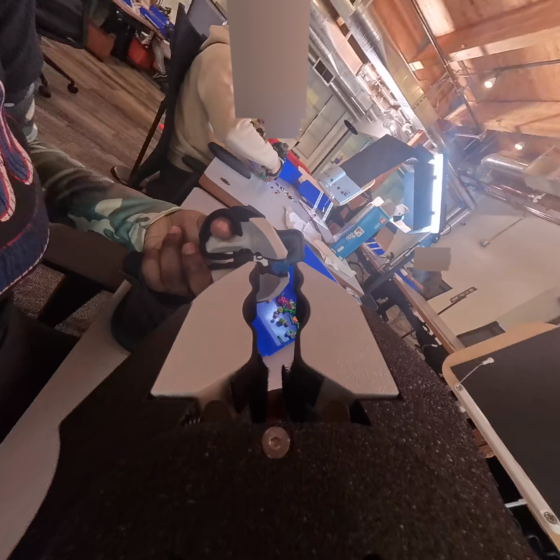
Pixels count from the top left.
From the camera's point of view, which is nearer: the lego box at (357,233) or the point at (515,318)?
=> The lego box at (357,233)
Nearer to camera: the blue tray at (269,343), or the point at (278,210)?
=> The blue tray at (269,343)
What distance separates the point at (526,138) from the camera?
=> Roughly 3.78 m
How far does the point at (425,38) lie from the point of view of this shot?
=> Roughly 3.85 m
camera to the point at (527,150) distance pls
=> Roughly 3.85 m
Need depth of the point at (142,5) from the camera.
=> Roughly 3.40 m
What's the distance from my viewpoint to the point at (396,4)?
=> Roughly 3.66 m
